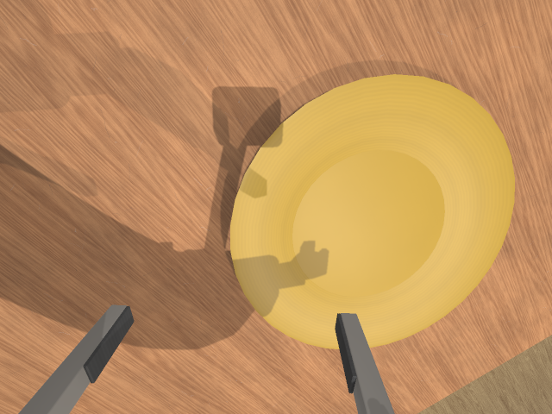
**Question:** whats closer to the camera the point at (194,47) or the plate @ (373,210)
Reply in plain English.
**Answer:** Of the point at (194,47) and the plate @ (373,210), the one in front from the camera's view is the point at (194,47).

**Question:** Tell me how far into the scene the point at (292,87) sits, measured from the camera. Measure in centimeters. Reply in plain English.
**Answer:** From the lens, the point at (292,87) is about 17.9 cm away.

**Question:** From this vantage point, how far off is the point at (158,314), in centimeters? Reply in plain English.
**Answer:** The point at (158,314) is at a depth of 22.7 cm.

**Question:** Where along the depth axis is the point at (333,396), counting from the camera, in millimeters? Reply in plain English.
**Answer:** The distance from the camera to the point at (333,396) is 290 mm.

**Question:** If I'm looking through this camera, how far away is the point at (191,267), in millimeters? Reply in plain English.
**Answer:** The point at (191,267) sits 216 mm from the camera.

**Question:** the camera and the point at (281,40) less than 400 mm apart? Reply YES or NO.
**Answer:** YES

